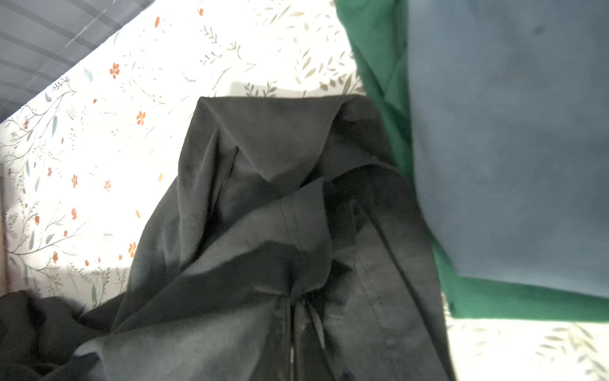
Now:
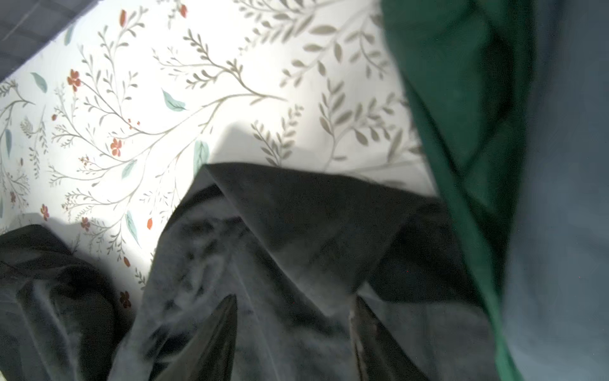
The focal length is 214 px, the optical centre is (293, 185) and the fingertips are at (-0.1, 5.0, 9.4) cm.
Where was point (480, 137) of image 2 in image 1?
[392, 63]
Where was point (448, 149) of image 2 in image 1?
[376, 78]
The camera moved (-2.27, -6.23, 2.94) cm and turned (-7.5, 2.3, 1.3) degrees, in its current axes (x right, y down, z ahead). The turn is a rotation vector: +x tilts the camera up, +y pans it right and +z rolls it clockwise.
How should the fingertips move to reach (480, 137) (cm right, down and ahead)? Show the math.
Same point in image 1: (392, 63)
Lens distortion: small, but non-square pixels can throw off triangulation
Estimated depth ≈ 8.1 cm
Right of the camera = (x − centre x) × depth ÷ focal length = (480 − 293) × 8.1 ÷ 214 = 7.1 cm
Down from the camera = (y − centre y) × depth ÷ focal length = (137 − 185) × 8.1 ÷ 214 = -1.8 cm
From the fingertips = (right, down, depth) − fingertips = (7.1, -1.8, 8.1) − (-0.1, 5.0, 9.4) = (7.2, -6.8, -1.3) cm
Between the fingers? no
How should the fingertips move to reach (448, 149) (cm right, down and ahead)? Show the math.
Same point in image 1: (376, 78)
Lens distortion: small, but non-square pixels can throw off triangulation
Estimated depth ≈ 9.1 cm
Right of the camera = (x − centre x) × depth ÷ focal length = (448 − 293) × 9.1 ÷ 214 = 6.6 cm
Down from the camera = (y − centre y) × depth ÷ focal length = (149 − 185) × 9.1 ÷ 214 = -1.5 cm
From the fingertips = (right, down, depth) − fingertips = (6.6, -1.5, 9.1) − (-0.1, 5.0, 9.4) = (6.7, -6.5, -0.3) cm
Between the fingers? no
